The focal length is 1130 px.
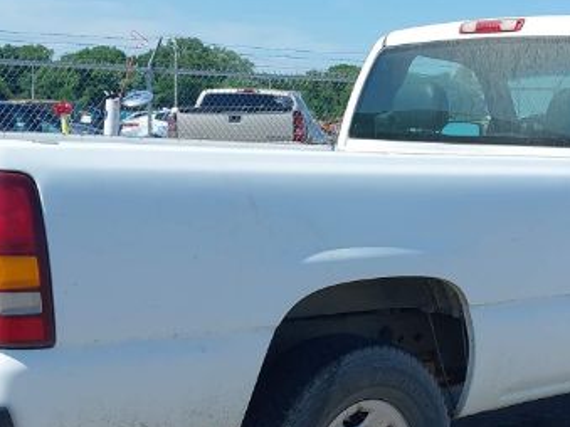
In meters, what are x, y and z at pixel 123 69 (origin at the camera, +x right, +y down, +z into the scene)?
(-1.89, -1.67, 13.71)

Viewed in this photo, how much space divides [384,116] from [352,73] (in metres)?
12.2

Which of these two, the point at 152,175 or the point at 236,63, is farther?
the point at 236,63

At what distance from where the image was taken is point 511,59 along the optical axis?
210 inches

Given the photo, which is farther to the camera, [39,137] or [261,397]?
[39,137]

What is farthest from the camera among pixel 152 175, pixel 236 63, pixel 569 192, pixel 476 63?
pixel 236 63

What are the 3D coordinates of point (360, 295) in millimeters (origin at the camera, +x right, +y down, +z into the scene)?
(256, 276, 3822)

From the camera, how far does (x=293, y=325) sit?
370 cm

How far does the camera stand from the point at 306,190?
339cm

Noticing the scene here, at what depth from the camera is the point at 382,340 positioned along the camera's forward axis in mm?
4024

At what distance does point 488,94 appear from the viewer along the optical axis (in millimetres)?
5404

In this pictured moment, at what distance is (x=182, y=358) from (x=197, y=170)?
0.53m

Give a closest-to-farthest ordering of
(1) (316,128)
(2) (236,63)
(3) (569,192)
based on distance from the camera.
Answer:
1. (3) (569,192)
2. (1) (316,128)
3. (2) (236,63)

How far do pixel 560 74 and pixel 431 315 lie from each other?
1.63 m

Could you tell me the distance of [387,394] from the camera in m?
3.65

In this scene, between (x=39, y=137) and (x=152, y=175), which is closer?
(x=152, y=175)

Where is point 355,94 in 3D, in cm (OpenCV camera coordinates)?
(38, -62, 610)

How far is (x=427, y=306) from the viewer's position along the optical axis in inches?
158

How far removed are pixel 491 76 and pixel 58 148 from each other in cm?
293

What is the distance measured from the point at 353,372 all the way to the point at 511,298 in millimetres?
781

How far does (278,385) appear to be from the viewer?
3475 mm

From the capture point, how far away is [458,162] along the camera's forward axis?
4.02 metres

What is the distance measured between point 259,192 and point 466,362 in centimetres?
118
